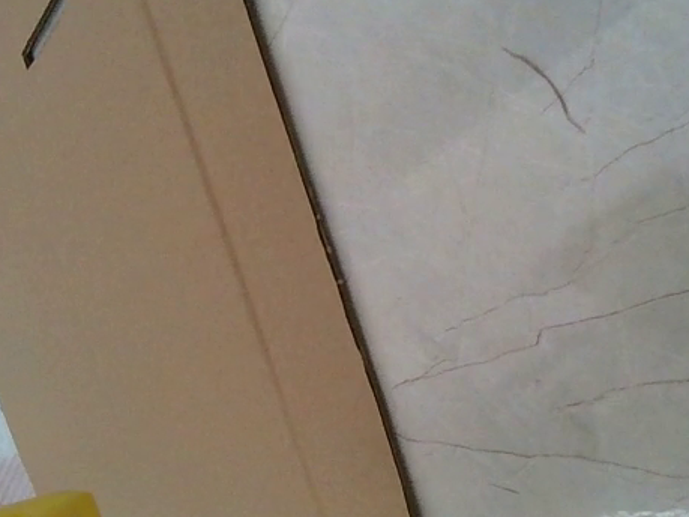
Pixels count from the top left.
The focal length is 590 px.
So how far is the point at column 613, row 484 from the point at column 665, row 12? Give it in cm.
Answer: Straight line: 9.1 centimeters.
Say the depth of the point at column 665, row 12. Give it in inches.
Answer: It's about 3.7 inches away.
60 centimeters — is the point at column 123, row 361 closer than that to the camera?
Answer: yes
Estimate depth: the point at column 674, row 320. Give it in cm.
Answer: 10.3 centimeters or so.
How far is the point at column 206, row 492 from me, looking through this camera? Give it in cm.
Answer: Somewhere near 26.3 centimeters.
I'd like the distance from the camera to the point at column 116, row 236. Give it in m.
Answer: It's about 0.263 meters away.
